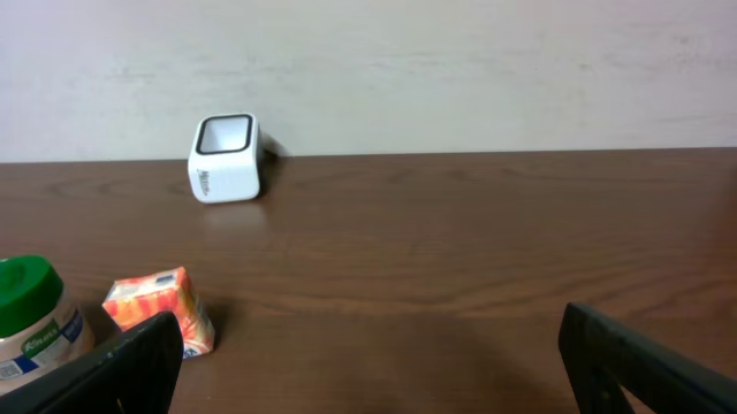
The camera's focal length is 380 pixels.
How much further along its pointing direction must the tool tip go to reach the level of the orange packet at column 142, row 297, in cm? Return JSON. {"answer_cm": 13.2}
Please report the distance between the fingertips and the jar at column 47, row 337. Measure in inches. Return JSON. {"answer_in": 11.2}
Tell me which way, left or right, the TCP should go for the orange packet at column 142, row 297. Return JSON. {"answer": "left"}
